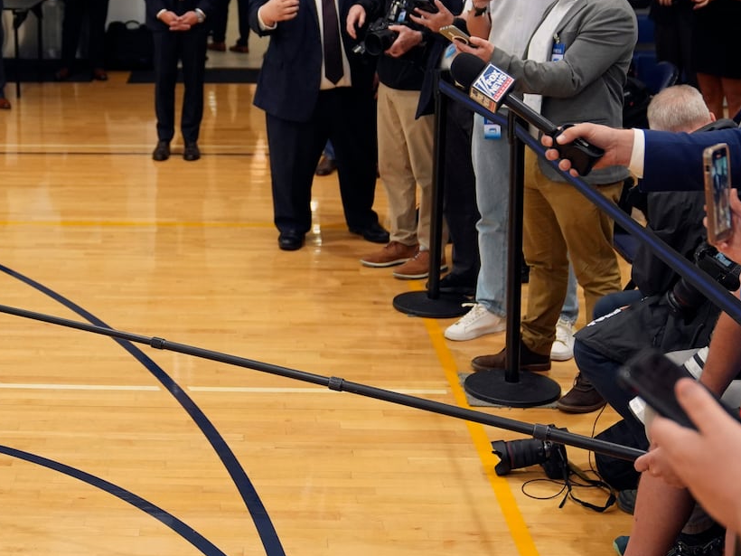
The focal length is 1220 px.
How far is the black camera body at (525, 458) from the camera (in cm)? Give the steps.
Edges: (492, 453), (567, 459)
Real size ≈ 24.6 cm
Apparent size = √((567 − 492)² + (459 − 453)²) = 75 px
Depth = focal length × real size ÷ apparent size = 1220 × 24.6 ÷ 75 = 400.2 cm
